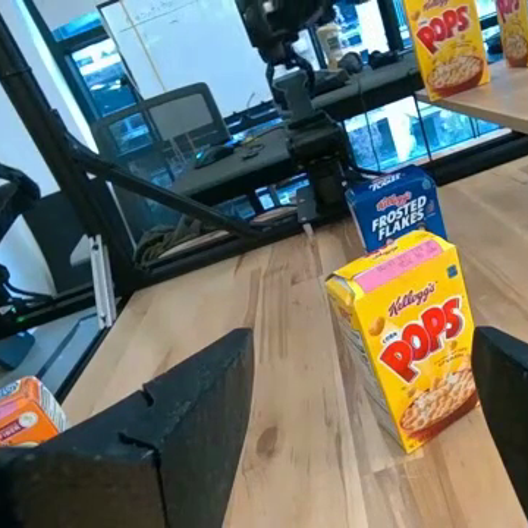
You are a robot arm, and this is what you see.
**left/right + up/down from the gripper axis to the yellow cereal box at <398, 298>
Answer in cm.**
Right: 3.1 cm, then down: 5.8 cm.

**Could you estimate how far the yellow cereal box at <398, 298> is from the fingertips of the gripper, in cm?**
16.6 cm.

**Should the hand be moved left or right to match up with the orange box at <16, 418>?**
Left.

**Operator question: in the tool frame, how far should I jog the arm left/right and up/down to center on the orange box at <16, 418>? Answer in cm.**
Left: 19.3 cm, then down: 12.7 cm.

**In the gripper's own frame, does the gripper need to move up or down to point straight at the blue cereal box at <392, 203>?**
Down.

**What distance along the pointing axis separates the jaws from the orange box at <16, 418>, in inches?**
5.2 in.

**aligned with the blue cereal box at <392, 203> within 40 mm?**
No.

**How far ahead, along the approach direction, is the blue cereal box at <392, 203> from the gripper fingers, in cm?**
31.4 cm.

